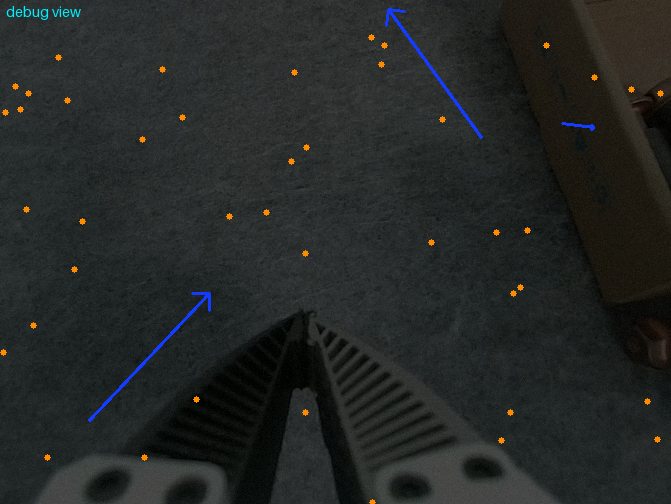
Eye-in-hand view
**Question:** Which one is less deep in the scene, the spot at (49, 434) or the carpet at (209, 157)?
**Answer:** spot at (49, 434)

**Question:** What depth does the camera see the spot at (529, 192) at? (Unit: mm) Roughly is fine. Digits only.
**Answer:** 205

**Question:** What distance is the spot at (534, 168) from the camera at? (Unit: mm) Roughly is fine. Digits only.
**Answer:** 209

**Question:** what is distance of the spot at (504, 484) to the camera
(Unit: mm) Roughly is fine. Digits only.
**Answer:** 72

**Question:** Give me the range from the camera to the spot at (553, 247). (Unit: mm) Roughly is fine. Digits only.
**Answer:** 196

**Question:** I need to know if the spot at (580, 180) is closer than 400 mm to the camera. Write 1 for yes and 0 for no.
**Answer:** 1

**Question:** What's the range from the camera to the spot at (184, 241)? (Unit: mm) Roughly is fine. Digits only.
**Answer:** 205

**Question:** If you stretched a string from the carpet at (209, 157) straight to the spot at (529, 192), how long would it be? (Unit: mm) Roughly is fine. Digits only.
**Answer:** 144

